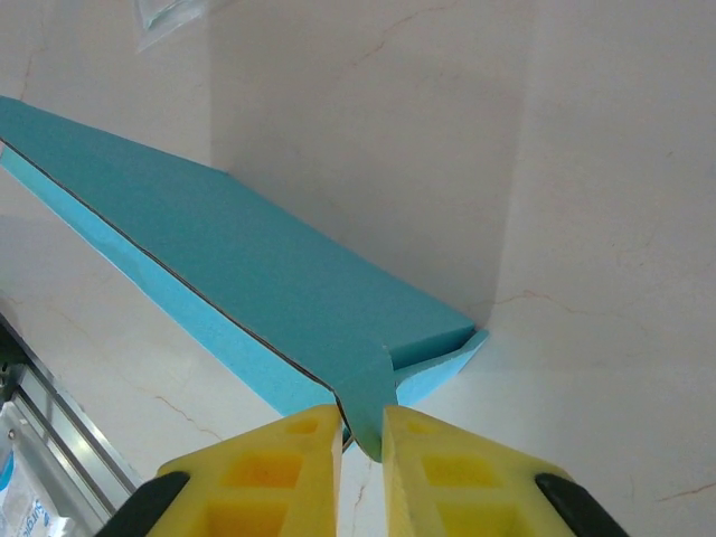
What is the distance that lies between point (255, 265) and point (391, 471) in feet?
0.328

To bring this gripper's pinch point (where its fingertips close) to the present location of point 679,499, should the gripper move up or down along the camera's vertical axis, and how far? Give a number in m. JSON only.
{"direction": "down", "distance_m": 0.063}

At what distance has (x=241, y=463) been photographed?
0.070m

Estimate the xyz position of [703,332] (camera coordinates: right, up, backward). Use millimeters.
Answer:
(145, -27, -181)

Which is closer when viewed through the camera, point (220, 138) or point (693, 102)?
point (693, 102)

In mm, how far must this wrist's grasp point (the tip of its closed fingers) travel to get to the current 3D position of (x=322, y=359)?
22

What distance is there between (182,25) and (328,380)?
33.2 centimetres

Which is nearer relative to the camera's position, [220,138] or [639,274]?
[639,274]

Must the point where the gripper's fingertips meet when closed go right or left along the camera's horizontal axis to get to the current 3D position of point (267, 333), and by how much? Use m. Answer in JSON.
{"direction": "left", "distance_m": 0.024}

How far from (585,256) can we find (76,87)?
427 millimetres

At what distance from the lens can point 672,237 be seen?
0.187m

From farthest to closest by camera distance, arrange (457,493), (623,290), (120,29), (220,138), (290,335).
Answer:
(120,29) → (220,138) → (623,290) → (290,335) → (457,493)

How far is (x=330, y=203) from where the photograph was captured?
0.264 meters

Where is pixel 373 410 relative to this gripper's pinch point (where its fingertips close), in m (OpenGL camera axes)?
(0.003, 0.001, -0.008)

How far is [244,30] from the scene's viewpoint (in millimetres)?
301

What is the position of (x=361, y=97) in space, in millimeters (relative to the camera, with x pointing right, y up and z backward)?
(4, 100, -258)

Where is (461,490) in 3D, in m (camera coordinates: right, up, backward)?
(0.015, -0.031, -0.060)

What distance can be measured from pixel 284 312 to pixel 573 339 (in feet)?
0.469

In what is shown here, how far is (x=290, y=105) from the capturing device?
0.280m

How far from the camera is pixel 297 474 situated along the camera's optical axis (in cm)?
7.0

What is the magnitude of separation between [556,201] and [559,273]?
0.034m

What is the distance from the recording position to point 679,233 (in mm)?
186

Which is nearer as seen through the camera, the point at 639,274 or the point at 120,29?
the point at 639,274

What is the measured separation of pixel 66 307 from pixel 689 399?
43.6 centimetres

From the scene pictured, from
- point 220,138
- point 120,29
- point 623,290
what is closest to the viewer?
point 623,290

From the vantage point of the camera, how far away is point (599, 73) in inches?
7.99

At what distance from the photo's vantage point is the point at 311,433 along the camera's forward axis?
0.253ft
